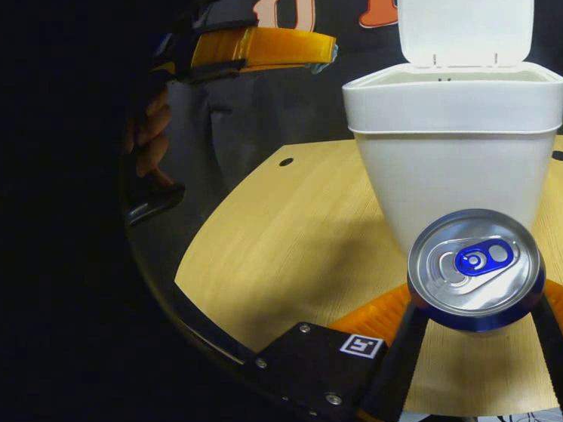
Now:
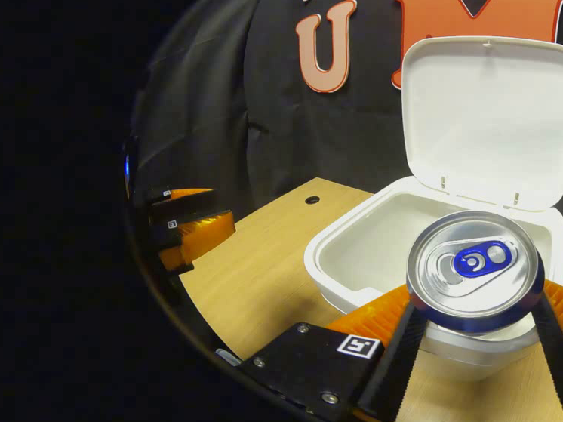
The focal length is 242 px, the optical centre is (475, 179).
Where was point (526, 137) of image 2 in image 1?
[497, 17]
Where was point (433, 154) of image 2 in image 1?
[427, 42]
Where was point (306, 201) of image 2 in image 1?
[280, 164]
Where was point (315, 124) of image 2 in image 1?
[280, 87]
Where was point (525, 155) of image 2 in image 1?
[498, 29]
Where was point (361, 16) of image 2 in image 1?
out of view
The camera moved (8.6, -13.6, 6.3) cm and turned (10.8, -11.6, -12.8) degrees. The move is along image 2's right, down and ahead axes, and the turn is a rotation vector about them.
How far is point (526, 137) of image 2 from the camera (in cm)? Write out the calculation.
Same point in image 1: (497, 17)
Lens distortion: too large to triangulate
Estimated depth ~ 21.9 cm
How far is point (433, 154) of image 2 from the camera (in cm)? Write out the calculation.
Same point in image 1: (427, 42)
Lens distortion: too large to triangulate
Estimated depth ~ 26.7 cm
